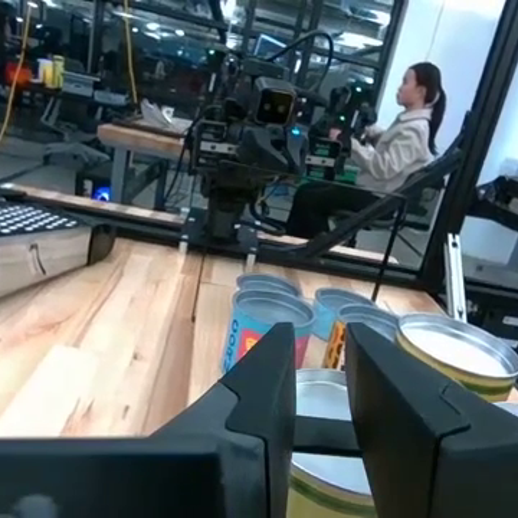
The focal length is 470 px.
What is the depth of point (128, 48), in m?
3.549
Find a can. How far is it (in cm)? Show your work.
Position in the image: (464, 351)
Edges: (405, 317), (514, 382)
Span in pixels = √((514 - 405)² + (382 - 317)²) = 127 px
Actual span ≈ 6.5 cm
Depth = focal length × actual span / span in pixels = 470 × 6.5 / 127 = 24.1 cm
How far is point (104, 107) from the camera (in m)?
3.465
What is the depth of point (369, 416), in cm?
8.5
